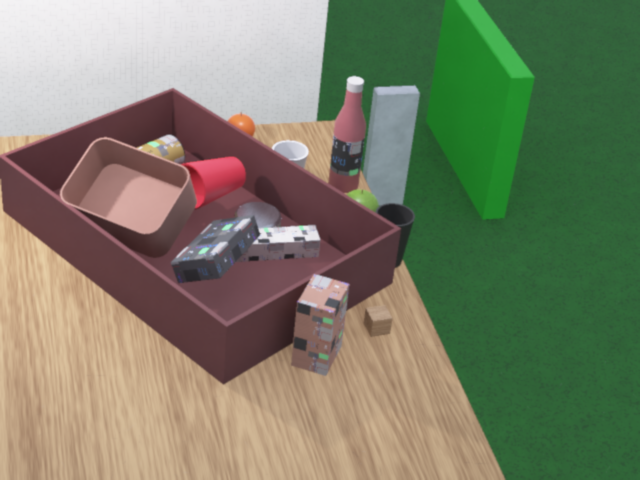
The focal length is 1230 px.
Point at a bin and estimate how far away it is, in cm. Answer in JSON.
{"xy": [132, 195], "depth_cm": 215.7}
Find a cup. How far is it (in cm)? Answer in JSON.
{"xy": [215, 178], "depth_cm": 218.0}
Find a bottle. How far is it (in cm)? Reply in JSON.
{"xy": [348, 140], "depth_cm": 230.6}
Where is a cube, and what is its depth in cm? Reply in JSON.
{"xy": [377, 320], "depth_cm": 202.1}
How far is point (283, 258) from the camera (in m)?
2.183
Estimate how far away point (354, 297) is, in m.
2.086
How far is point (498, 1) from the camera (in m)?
5.324
